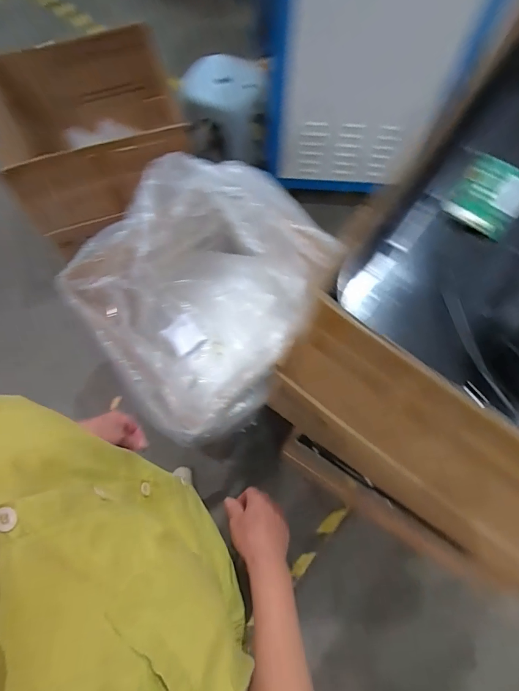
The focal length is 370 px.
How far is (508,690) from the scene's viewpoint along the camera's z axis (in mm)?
1109

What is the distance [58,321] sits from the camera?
1.519 m

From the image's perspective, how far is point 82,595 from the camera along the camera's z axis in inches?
7.53

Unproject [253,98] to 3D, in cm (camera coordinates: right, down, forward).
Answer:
(-2.4, -100.7, 149.4)

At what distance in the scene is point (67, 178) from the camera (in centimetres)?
115.3

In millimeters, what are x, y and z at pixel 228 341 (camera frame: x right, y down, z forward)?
(-96, -12, 1133)

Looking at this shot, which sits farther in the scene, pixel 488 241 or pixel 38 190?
pixel 38 190

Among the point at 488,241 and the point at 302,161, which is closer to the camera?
the point at 488,241

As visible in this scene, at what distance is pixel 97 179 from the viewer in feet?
3.805

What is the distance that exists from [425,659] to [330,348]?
1.455 m

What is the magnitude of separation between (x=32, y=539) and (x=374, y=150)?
5.085 ft

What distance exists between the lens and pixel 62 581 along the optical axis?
190mm

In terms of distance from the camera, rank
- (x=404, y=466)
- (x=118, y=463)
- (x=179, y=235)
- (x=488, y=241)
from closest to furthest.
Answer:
(x=118, y=463), (x=488, y=241), (x=404, y=466), (x=179, y=235)

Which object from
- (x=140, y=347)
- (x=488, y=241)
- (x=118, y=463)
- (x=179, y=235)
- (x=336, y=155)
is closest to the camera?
(x=118, y=463)

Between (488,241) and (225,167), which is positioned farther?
(225,167)

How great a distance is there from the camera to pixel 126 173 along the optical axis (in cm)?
115.9

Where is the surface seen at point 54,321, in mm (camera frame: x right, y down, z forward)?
(-847, -97, 1516)

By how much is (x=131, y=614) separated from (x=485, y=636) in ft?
4.879

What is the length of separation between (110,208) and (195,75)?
70.9 centimetres

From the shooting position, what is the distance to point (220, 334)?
3.742ft

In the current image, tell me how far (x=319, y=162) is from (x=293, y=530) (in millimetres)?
1366

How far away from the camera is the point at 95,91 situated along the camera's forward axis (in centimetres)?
139.9

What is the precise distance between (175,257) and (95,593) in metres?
1.057
